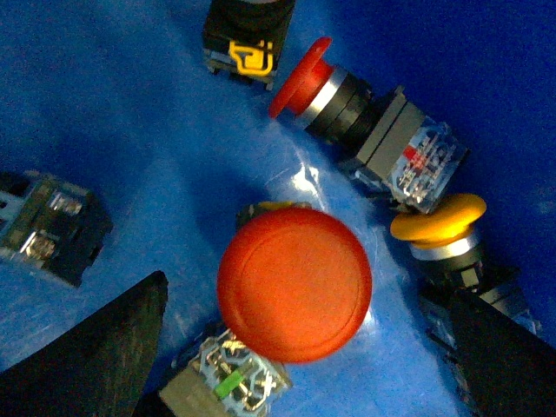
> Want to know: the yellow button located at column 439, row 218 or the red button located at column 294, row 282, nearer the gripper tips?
The red button.
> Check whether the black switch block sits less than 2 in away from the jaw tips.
No.
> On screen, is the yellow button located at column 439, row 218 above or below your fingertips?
Above.
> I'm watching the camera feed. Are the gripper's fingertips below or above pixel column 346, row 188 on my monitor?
Below.
